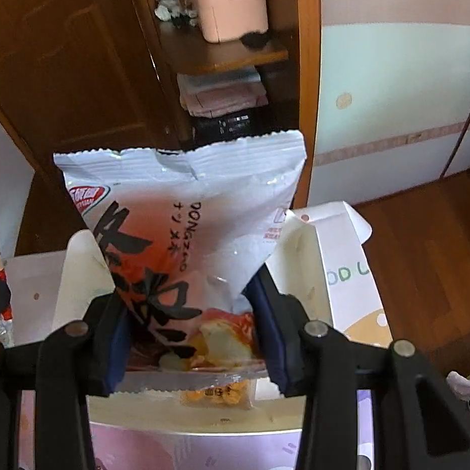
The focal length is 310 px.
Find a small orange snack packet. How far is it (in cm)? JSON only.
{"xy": [219, 394], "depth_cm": 27.8}
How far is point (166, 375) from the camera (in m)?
0.091
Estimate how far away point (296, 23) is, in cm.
55.1
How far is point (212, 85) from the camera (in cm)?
100.7
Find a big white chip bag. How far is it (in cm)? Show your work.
Position in the image: (179, 226)
Opposite edges: (179, 150), (197, 329)
Size in the image = √((197 − 179)² + (329 − 150)²) = 180 px
Real size ≈ 5.5 cm
Depth = focal length × real size ÷ size in the image = 310 × 5.5 ÷ 180 = 9.5 cm
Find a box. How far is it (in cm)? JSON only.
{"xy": [350, 281], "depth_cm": 36.0}
